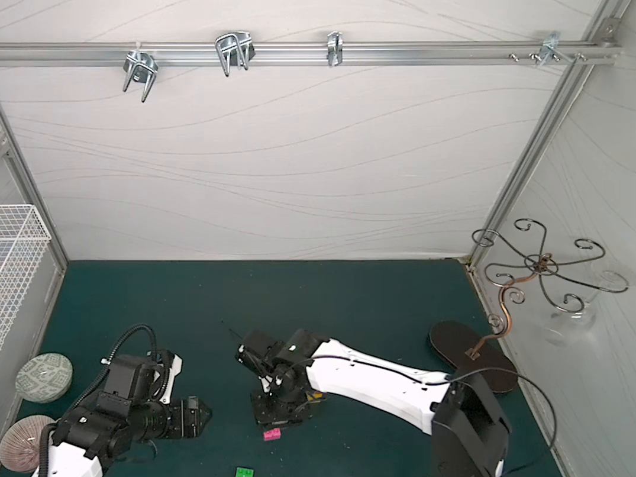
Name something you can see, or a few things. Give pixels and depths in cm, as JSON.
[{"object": "grey green round plate", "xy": [45, 377], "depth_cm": 98.1}]
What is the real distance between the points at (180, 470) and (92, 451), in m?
0.37
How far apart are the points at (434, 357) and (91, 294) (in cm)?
89.6
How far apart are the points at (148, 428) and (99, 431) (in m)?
0.12
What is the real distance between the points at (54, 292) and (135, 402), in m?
0.75
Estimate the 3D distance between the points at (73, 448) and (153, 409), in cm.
16.5
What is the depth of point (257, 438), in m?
0.91
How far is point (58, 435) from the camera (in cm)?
53.7
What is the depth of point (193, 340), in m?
0.70
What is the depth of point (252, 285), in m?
1.18
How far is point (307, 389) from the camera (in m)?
0.62
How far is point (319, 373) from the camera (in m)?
0.60
